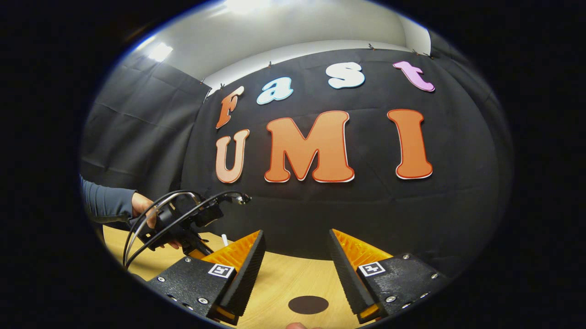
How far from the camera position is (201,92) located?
94.4cm

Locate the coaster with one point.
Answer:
(308, 304)

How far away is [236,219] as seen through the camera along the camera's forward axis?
0.651 metres

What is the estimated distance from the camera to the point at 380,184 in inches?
15.73

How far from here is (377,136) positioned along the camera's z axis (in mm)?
422

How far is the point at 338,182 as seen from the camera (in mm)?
462

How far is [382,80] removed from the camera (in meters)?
0.431

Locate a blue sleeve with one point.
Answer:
[107, 205]

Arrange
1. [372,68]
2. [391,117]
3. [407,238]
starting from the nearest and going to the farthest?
[407,238]
[391,117]
[372,68]

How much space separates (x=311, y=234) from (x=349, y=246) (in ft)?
1.380

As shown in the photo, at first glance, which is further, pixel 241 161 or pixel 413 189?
pixel 241 161

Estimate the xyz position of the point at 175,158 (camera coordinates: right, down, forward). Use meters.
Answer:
(-0.903, -0.091, 0.836)

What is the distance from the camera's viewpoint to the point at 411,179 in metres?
0.351

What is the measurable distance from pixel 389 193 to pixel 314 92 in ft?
1.795

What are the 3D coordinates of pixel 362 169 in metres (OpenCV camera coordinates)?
(0.216, 0.003, 0.431)

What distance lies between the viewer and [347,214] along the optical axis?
43.7cm

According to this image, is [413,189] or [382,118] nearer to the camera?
[413,189]

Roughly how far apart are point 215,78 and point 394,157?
2302 millimetres

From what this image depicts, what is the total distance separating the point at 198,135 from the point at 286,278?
1151 mm
